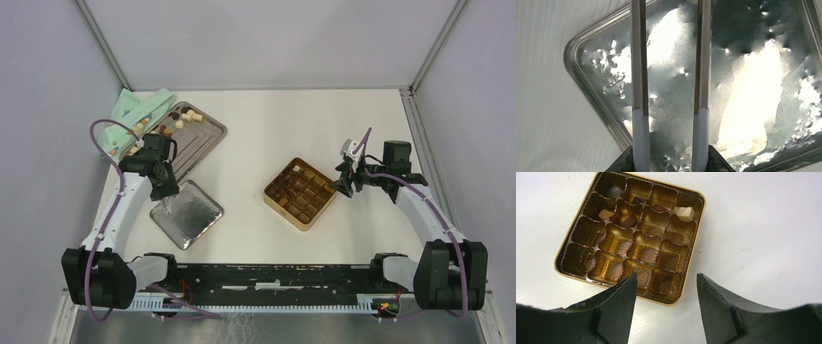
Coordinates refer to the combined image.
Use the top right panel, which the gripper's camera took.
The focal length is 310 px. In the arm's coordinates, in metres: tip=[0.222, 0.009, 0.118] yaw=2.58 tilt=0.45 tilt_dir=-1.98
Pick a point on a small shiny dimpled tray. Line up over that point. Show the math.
Small shiny dimpled tray: at (810, 82)
Spot straight below the gripper: (682, 77)
Offset right in the image ~ 0.101 m
Offset up in the image ~ -0.003 m
Image right, in the arm's axes = (cos(yaw), sin(yaw)) = (cos(2.58), sin(2.58)) = (-0.846, 0.533)
Image up, in the arm's axes = (-sin(yaw), cos(yaw)) = (-0.533, -0.846)
Move = offset right * image right + offset up * image up = 0.101 * (-0.846, 0.533) + (-0.003) * (-0.533, -0.846) = (-0.084, 0.056) m
Target = tip + move = (0.222, 0.009) + (-0.084, 0.056) = (0.138, 0.065) m
Length of the move = sqrt((-0.084)**2 + 0.056**2) = 0.101 m
Lined up before moving (within 0.02 m)? 0.101 >= 0.02, so no
